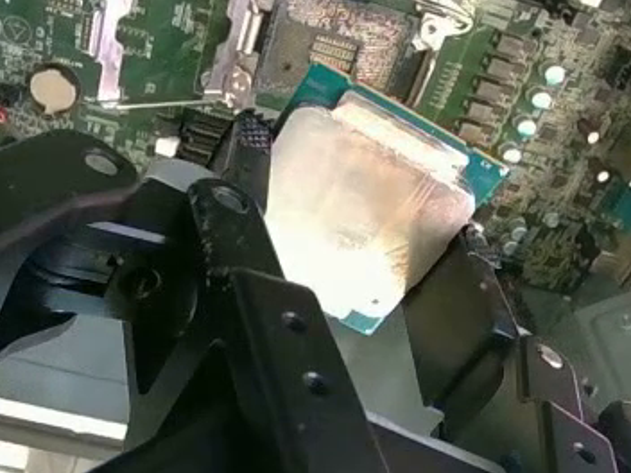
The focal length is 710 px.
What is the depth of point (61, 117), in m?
0.325
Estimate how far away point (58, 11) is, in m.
0.297
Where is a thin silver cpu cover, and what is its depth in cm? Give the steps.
Location: (370, 197)
Endpoints: (272, 163), (435, 257)
Apparent size = sqrt((435 - 272)^2 + (257 - 163)^2) = 188 px
Real size ≈ 4.0 cm
Distance = focal length * real size / apparent size = 710 * 4.0 / 188 = 15.1 cm
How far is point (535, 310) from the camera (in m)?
0.355
